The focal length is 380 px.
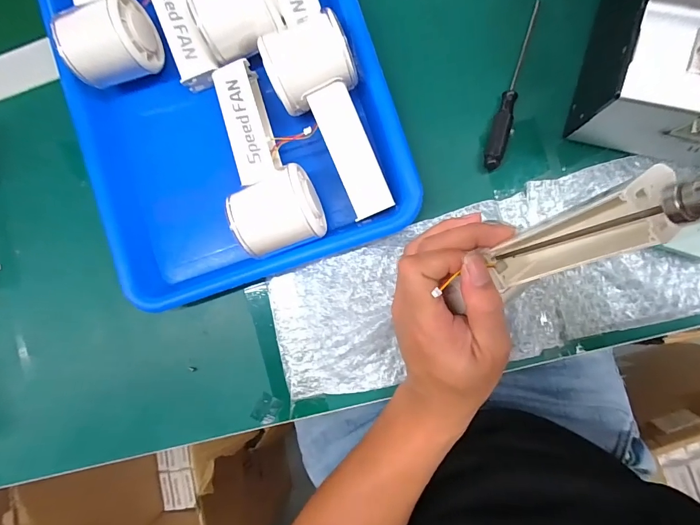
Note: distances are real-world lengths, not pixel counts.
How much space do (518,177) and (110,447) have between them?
41.8cm

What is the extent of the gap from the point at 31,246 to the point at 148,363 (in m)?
0.167

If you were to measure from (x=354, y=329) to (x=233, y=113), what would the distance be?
195mm

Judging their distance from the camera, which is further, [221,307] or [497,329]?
[221,307]

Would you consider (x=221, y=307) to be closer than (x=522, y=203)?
No

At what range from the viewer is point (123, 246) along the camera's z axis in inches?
12.68

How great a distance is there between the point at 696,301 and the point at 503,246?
17.1 centimetres

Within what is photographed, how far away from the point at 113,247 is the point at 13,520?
739 mm

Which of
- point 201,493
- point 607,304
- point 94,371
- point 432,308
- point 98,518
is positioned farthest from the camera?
point 98,518

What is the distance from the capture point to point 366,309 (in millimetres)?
313

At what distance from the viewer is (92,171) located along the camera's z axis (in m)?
0.319

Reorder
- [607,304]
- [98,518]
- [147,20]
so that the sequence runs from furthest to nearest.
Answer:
[98,518] → [147,20] → [607,304]

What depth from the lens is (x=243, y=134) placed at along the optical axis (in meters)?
0.294

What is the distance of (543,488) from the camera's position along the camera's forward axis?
1.009 feet

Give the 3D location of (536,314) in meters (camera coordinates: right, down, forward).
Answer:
(0.144, 0.040, 0.295)

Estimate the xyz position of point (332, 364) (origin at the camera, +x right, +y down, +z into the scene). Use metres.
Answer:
(-0.014, 0.083, 0.311)

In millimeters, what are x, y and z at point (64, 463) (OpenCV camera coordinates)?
(-259, 183, 348)

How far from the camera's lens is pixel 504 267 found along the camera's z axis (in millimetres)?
242

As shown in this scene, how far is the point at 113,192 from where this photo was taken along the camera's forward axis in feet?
1.073

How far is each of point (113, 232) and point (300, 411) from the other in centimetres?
21.7

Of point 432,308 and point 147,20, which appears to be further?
point 147,20

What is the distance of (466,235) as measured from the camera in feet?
0.773

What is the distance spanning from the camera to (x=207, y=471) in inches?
25.74
